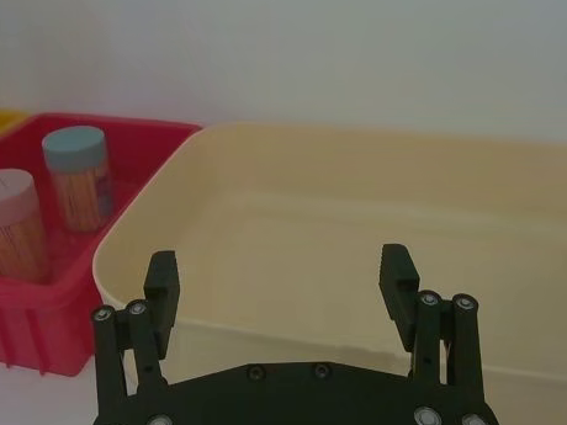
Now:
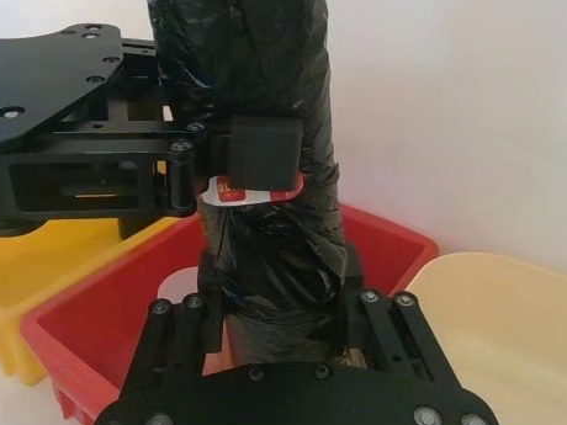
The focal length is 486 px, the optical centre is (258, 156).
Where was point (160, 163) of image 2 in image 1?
moved
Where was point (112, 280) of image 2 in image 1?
out of view
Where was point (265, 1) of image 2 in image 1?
out of view
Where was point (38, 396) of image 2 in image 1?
out of view
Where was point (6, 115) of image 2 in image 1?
out of view
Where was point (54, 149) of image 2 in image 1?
out of view
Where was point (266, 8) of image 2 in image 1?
out of view
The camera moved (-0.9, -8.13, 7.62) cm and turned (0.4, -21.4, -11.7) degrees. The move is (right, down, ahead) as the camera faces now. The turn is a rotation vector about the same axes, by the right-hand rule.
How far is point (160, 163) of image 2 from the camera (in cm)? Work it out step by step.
In image 1: it moved, so can't triangulate
Depth by eye ≈ 12.9 cm
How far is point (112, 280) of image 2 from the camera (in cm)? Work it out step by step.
In image 1: out of view, so can't triangulate
Depth by eye ≈ 32.7 cm
